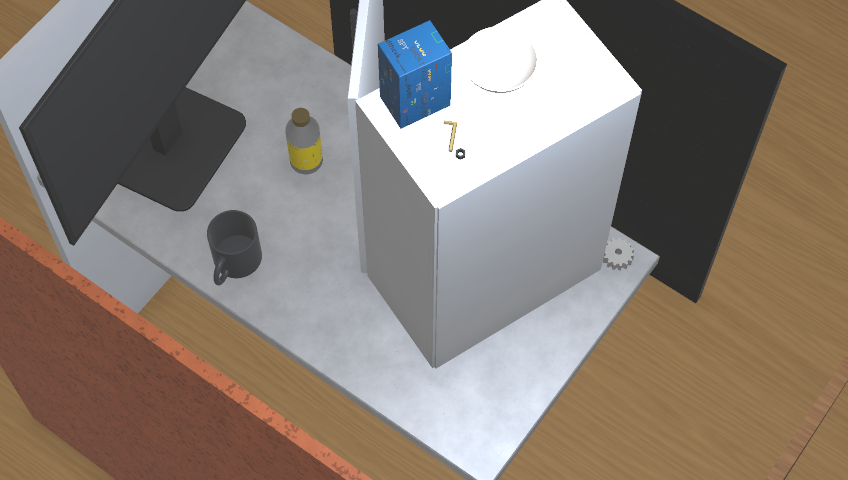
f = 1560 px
- distance from camera to the monitor near 133,108: 2.47 m
- estimated depth of the box near 415,74: 2.00 m
- the gear near 621,258 camera range: 2.60 m
- true distance the mug near 234,245 to the box near 415,74: 0.73 m
- the spot at pixel 326,429-the mug near 234,245 closer to camera: the mug near 234,245
